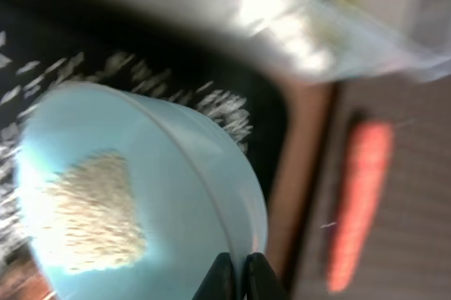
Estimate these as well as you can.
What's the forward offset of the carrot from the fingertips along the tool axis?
Still 4.6 inches.
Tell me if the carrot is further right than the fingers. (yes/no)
yes
